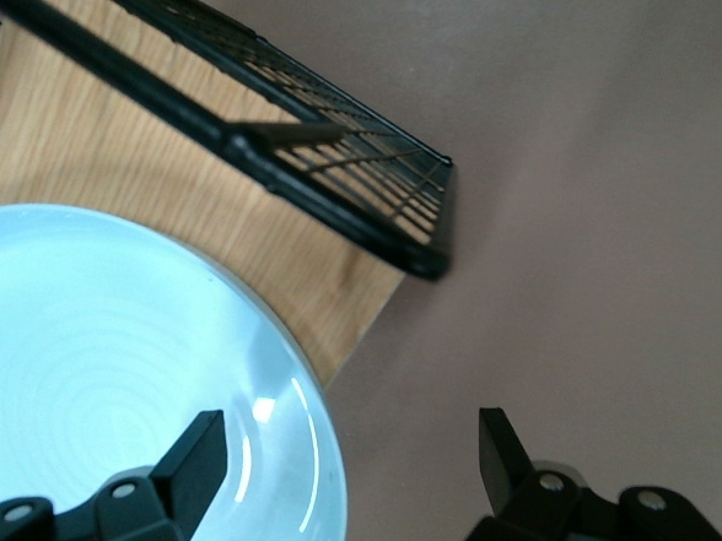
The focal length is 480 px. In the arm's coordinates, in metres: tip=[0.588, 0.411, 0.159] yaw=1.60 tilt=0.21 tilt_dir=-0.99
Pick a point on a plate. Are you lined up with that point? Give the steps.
Plate: pixel (112, 345)
Spot straight below the gripper: (352, 421)
Offset right in the image ≈ -0.082 m
Offset up in the image ≈ 0.026 m
Image right, in the arm's axes = (cos(yaw), sin(yaw)) = (cos(1.60), sin(1.60)) = (-0.029, 1.000)
Image up, in the arm's axes = (-sin(yaw), cos(yaw)) = (-1.000, -0.029)
Move = offset right × image right + offset up × image up = -0.082 × (-0.029, 1.000) + 0.026 × (-1.000, -0.029) = (-0.024, -0.083) m
Goal = tip + move = (0.588, 0.411) + (-0.024, -0.083) = (0.564, 0.328) m
Length of the move = √((-0.024)² + (-0.083)²) = 0.086 m
Lined up (within 0.02 m)? 0.086 ≥ 0.02, so no
